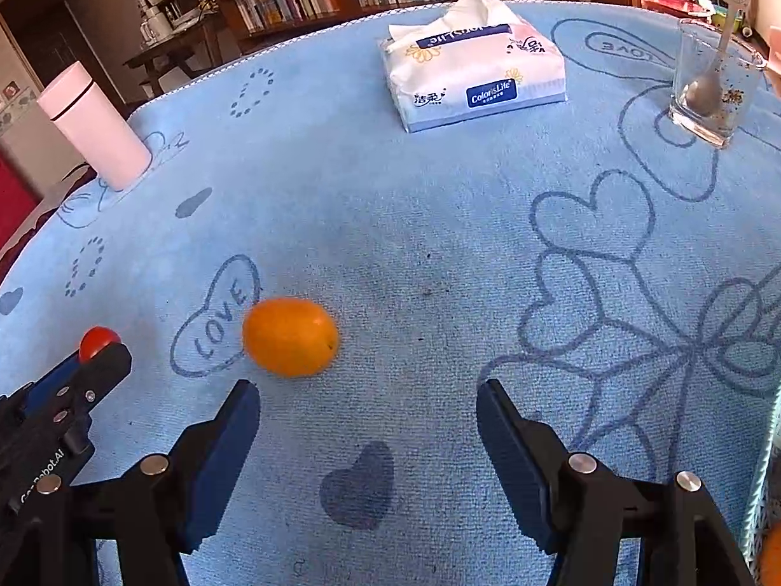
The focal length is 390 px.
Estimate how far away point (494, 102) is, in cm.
23.8
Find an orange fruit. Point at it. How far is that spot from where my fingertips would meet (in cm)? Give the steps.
Where the fingertips would meet: pixel (367, 394), depth ≈ 12.9 cm
Orange fruit: pixel (291, 336), depth ≈ 16.3 cm
Ahead = object depth - fingertip depth = 16.3 - 12.9 = 3.4 cm
Right of the fingertips ≈ -3.2 cm
Down from the fingertips ≈ -1.5 cm
Total distance = √(ahead² + right² + down²) = √(3.4² + (-3.2)² + (-1.5)²) = 4.9 cm
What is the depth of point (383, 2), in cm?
115.2
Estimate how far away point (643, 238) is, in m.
0.160
